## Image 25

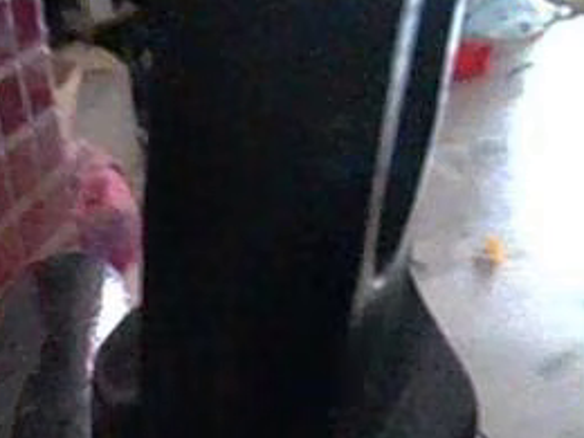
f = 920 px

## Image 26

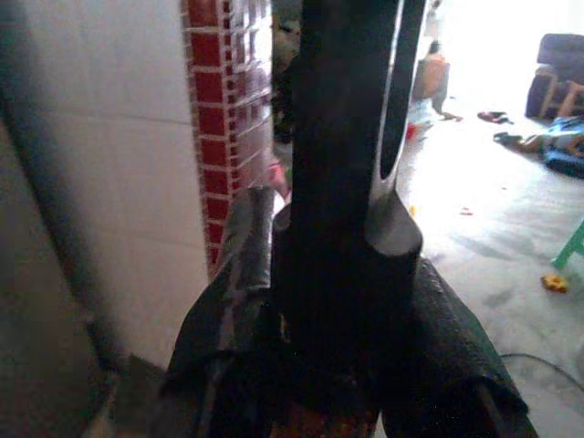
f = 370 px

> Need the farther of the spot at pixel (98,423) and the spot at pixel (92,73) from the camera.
the spot at pixel (98,423)
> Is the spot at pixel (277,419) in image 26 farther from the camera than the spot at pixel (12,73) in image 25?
no
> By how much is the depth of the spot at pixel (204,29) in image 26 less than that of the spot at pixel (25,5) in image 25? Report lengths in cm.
20.0 cm
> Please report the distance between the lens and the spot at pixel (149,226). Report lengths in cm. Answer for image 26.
70.4 cm
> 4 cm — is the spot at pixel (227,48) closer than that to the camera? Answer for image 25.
no
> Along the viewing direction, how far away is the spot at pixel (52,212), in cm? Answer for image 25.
72.2 cm
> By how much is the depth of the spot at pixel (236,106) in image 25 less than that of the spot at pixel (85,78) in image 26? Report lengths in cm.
52.4 cm
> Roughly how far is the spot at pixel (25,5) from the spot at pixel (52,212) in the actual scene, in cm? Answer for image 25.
15.8 cm
